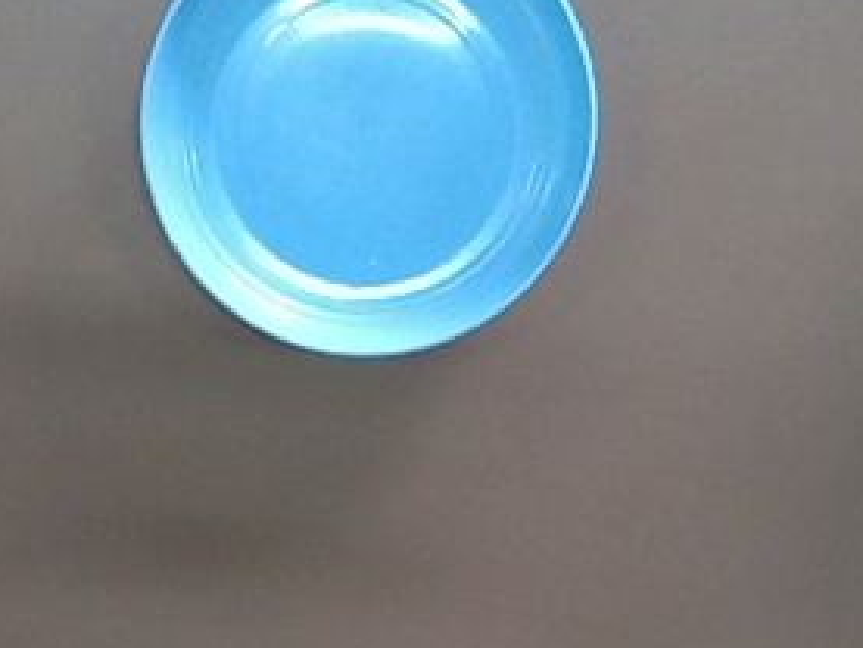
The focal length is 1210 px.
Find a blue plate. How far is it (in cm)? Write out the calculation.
Location: (366, 88)
Edge pixels: (141, 119), (596, 119)
Apparent size = 596 - 141 = 455 px
Actual size ≈ 19.8 cm
Distance = focal length · actual size / apparent size = 1210 · 19.8 / 455 = 52.7 cm
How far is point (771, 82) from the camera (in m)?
0.547
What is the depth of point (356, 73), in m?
0.536
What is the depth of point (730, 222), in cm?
56.8
